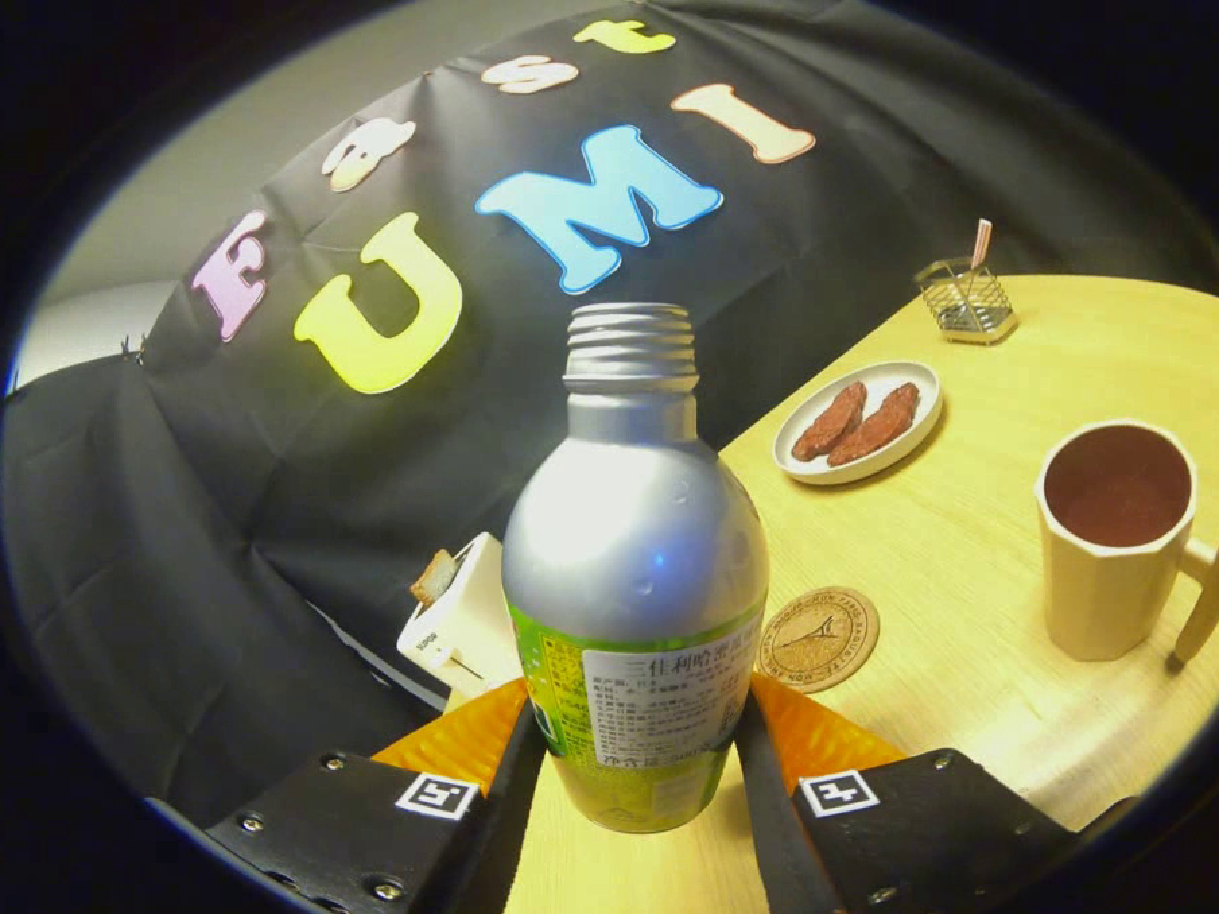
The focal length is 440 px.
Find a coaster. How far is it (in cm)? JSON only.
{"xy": [818, 638], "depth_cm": 27.8}
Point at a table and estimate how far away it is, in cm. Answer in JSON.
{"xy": [981, 647], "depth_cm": 19.1}
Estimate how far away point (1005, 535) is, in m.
0.231
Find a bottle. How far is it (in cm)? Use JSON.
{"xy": [633, 565], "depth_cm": 7.9}
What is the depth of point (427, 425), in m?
0.649
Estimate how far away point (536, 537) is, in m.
0.085
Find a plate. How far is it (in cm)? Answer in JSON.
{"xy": [860, 419], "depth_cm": 45.2}
